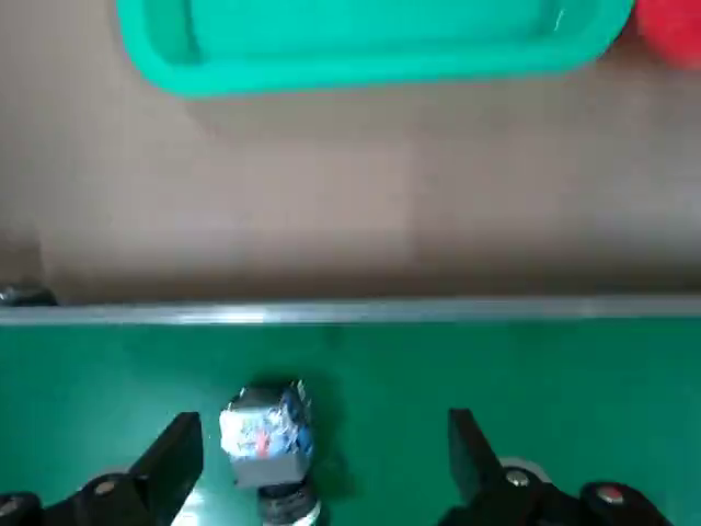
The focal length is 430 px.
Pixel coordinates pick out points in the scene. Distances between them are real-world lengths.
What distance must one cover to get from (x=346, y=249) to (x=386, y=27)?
13.0cm

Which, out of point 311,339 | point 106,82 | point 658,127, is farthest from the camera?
point 106,82

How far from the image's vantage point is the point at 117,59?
260mm

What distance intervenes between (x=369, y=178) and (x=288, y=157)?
0.169 feet

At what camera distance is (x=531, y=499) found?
0.089 meters

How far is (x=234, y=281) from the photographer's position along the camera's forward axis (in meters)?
0.279

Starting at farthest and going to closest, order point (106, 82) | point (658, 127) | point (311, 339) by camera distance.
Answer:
point (106, 82), point (658, 127), point (311, 339)

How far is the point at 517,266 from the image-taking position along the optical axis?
0.260 m

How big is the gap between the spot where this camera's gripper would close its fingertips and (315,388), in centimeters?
5.8

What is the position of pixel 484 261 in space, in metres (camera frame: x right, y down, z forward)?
(0.082, -0.002, 0.261)

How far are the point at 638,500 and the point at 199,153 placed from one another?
26.4 centimetres

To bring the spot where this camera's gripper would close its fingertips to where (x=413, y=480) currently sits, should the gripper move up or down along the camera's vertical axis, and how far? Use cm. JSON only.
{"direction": "down", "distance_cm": 5.6}

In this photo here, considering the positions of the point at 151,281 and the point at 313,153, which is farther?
the point at 151,281

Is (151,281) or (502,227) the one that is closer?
(502,227)

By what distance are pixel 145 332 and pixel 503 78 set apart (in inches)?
9.42

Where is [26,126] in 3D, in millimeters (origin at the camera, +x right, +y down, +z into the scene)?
(-211, -90, 274)

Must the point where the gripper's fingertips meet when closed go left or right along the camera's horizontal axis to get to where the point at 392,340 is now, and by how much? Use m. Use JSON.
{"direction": "right", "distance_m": 0.028}

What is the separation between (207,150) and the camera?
0.265 meters

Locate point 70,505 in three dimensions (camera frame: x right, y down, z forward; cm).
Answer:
(-6.1, 5.2, 9.2)

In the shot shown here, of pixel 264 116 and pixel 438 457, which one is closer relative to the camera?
pixel 438 457

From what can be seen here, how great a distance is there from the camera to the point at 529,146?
246 millimetres

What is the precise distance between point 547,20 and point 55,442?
1.165 feet

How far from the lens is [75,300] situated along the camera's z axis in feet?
0.963

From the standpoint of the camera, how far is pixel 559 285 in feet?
0.851

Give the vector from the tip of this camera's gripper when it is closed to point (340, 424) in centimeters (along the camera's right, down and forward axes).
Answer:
(0.3, 2.6, 5.9)

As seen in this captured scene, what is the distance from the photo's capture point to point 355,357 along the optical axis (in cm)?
20.7

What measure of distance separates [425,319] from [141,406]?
155 millimetres
